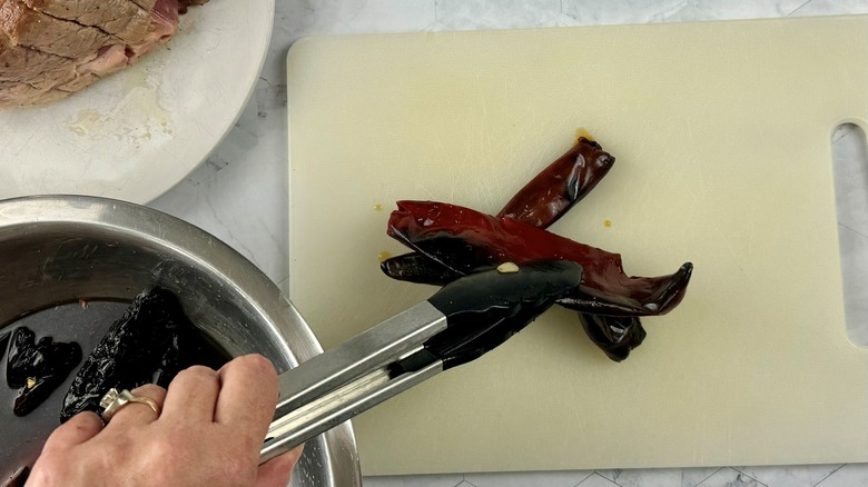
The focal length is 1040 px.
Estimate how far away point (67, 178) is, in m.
0.631
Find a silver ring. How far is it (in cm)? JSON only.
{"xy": [122, 400], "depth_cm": 36.9}
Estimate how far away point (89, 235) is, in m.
0.532
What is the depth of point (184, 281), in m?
0.552
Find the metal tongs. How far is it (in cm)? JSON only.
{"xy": [413, 347], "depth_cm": 44.4}
